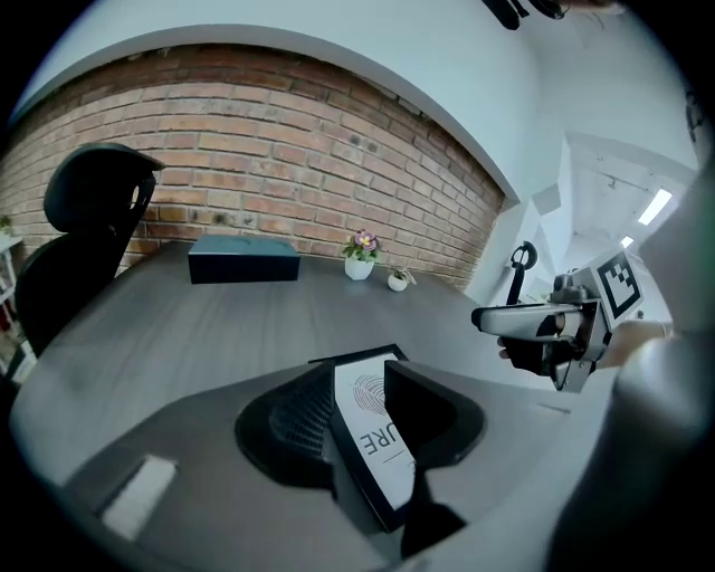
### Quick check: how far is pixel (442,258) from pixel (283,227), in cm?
83.5 cm

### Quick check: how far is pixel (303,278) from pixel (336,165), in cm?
39.3 cm

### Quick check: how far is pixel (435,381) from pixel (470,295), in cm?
136.2 cm

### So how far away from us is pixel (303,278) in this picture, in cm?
42.8 cm

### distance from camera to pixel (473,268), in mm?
1103 mm

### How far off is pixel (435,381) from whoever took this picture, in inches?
2.6 in

